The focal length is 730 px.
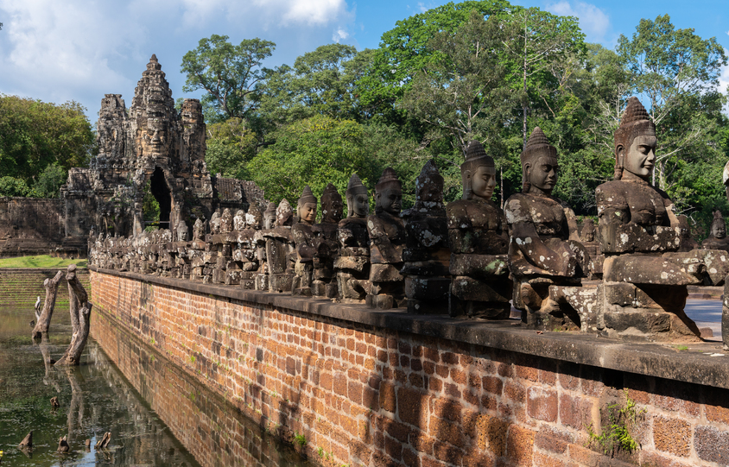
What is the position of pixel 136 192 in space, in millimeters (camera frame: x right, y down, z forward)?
(-13362, -2425, 42918)

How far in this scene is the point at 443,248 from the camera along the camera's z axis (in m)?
6.32

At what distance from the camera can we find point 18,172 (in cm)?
5954

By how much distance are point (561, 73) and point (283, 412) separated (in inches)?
1188

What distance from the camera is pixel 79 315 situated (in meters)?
16.3

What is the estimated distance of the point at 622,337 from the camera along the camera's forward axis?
3906mm

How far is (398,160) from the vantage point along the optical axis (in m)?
33.4

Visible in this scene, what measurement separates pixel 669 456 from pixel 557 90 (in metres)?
33.2

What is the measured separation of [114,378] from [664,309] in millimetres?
12570

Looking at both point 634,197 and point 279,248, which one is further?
point 279,248

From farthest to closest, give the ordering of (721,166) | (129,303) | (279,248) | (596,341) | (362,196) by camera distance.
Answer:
1. (721,166)
2. (129,303)
3. (279,248)
4. (362,196)
5. (596,341)

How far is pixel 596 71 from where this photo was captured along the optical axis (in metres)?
33.4

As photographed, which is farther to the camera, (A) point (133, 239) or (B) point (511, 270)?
(A) point (133, 239)

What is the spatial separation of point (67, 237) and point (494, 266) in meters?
46.3

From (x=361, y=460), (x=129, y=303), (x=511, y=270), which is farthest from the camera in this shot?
(x=129, y=303)

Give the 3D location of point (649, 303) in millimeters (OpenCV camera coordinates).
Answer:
(1527, 374, 3869)

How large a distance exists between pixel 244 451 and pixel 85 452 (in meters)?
2.04

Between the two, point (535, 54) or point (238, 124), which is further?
point (238, 124)

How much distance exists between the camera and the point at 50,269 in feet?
121

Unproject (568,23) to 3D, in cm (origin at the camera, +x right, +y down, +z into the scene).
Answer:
(1067, -1096, 3795)

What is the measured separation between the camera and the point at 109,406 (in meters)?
11.8

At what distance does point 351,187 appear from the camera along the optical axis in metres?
8.39

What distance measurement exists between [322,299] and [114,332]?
1578cm
